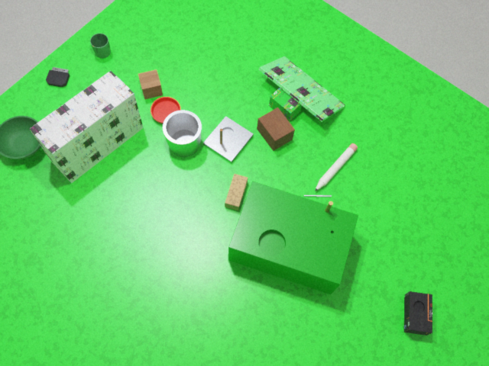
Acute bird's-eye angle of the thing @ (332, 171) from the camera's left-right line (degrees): 49°
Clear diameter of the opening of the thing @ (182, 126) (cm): 6 centimeters
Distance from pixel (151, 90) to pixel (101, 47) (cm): 13 centimeters
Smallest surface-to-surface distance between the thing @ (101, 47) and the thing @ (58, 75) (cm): 6 centimeters
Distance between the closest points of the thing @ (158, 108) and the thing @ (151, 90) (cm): 1 centimeter
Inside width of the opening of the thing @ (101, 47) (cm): 3 centimeters
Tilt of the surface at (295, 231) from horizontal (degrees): 0°
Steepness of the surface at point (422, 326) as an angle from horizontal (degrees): 0°
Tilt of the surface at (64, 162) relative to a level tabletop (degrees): 90°
